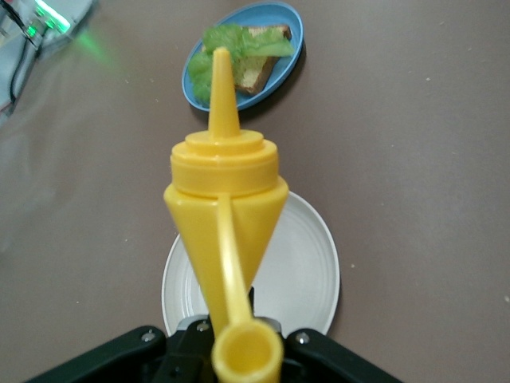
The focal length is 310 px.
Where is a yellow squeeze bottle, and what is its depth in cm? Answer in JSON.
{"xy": [225, 195], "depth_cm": 10.7}
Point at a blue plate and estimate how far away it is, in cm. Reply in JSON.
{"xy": [260, 13], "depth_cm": 48.7}
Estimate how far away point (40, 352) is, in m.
0.422
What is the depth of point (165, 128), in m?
0.504
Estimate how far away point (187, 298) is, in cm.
34.1
